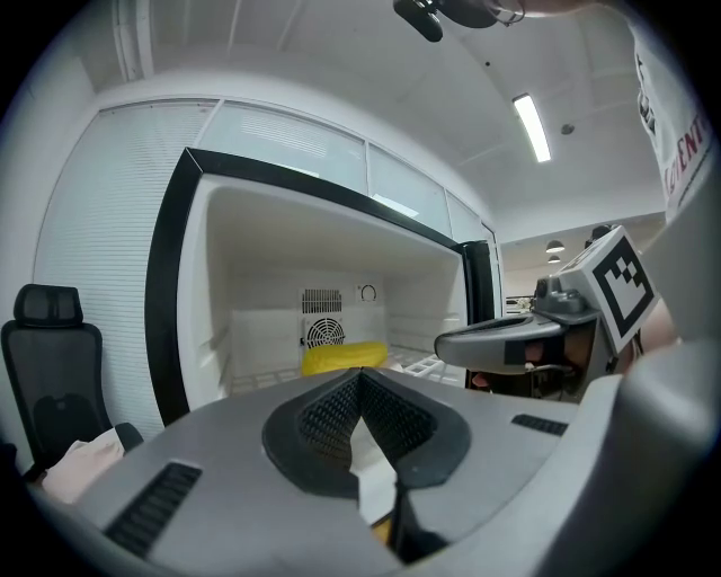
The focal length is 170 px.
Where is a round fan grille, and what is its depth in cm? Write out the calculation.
Position in the image: (327, 331)
Endpoints: (307, 334), (342, 329)
Size in the image = sqrt((342 - 307)**2 + (334 - 329)**2) = 35 px
True size ~ 7.0 cm
Distance = focal length * true size / size in the image = 170 * 7.0 / 35 = 34.0 cm
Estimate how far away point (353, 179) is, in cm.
100.3
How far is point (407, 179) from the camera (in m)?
1.315
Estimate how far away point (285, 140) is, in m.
0.778
